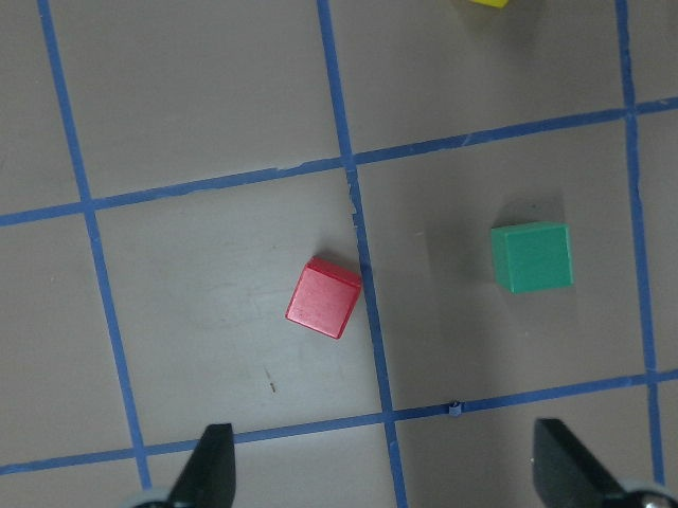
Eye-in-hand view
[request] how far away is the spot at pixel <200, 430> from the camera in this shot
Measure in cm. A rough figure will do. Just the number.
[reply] 47
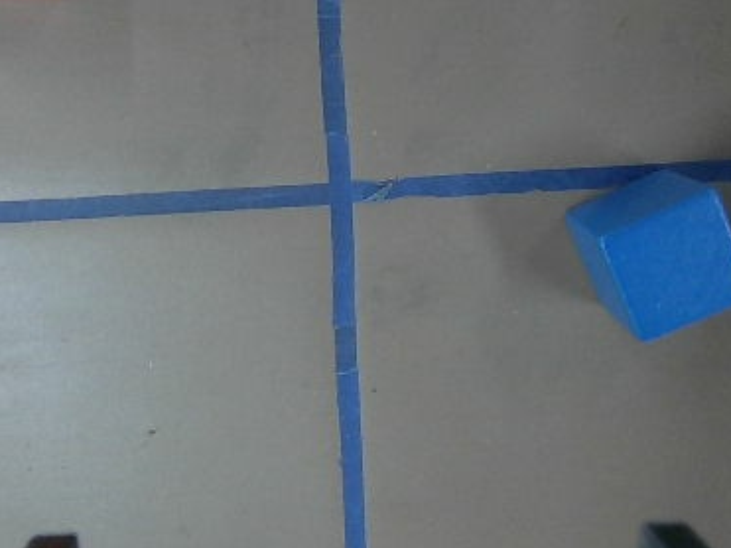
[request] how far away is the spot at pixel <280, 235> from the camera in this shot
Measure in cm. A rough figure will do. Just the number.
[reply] 41
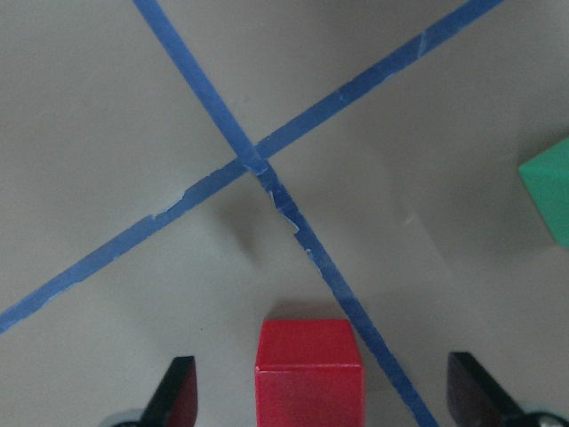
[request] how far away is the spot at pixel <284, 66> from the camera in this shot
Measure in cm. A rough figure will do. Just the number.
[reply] 21
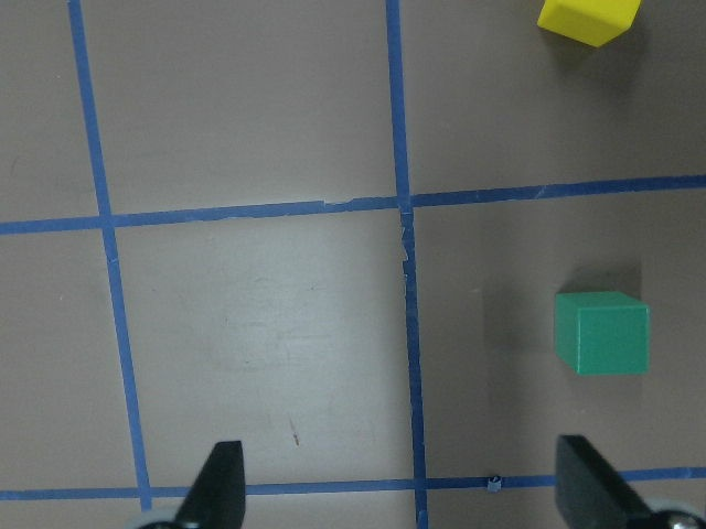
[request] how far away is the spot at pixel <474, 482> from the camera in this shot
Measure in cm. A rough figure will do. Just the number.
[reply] 43
